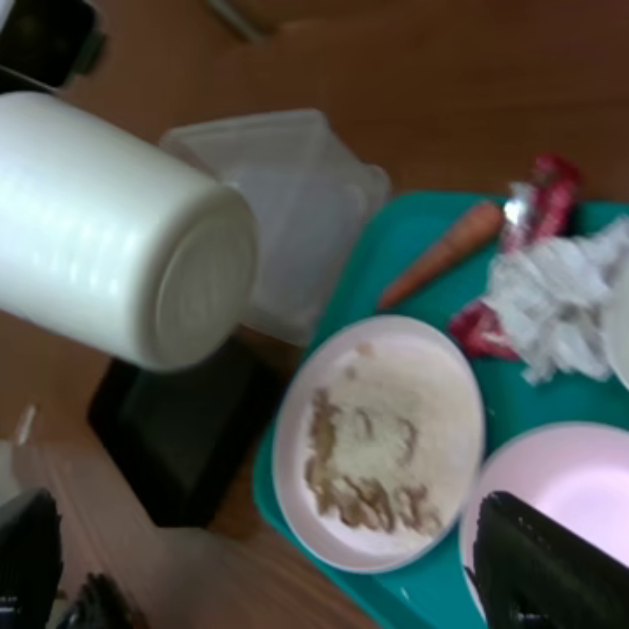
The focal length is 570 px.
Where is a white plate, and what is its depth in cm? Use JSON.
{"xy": [353, 549], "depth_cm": 40.0}
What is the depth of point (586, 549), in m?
0.071
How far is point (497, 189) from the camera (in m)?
0.446
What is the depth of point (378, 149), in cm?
57.2
